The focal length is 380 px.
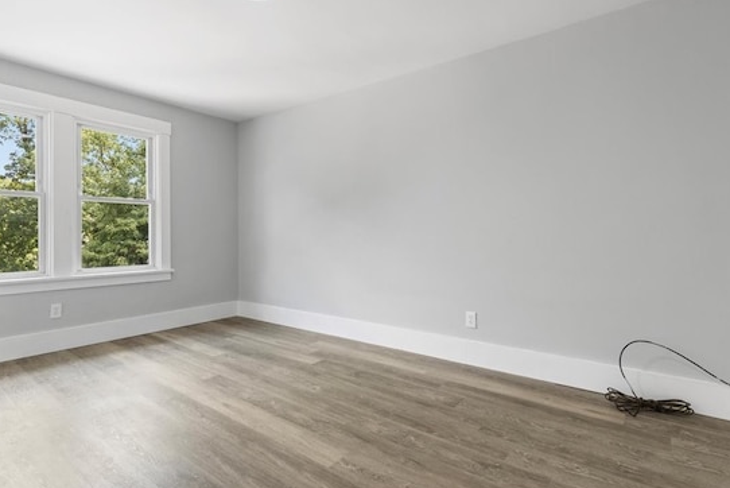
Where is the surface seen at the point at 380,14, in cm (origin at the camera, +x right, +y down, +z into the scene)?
(10, -150, 241)

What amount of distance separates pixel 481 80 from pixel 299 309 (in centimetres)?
288

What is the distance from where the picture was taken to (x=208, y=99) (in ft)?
12.8

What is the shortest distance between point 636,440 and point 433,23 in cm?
270

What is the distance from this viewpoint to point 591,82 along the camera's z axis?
8.31 feet

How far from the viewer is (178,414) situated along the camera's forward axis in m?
2.16

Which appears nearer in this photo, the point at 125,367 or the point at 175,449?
the point at 175,449

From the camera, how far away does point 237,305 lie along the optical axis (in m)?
4.79

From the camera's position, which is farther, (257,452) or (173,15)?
(173,15)

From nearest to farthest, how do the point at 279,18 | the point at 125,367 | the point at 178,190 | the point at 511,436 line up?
the point at 511,436
the point at 279,18
the point at 125,367
the point at 178,190

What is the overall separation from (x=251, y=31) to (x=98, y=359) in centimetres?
288

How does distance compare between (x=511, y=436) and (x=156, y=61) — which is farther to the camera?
(x=156, y=61)

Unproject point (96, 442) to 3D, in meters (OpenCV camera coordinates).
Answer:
(-1.35, 0.99, 1.86)

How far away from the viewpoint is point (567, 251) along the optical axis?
265cm

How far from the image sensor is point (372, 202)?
3.60 metres

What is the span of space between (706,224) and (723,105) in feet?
2.20

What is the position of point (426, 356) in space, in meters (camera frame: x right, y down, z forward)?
(0.51, 0.95, 3.26)

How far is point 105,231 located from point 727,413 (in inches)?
196

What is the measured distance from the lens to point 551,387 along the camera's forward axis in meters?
2.63

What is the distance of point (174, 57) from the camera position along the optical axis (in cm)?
294

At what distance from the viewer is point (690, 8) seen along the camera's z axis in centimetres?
224

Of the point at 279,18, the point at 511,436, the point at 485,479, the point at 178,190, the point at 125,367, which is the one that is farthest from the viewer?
the point at 178,190

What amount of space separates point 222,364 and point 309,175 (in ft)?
6.86
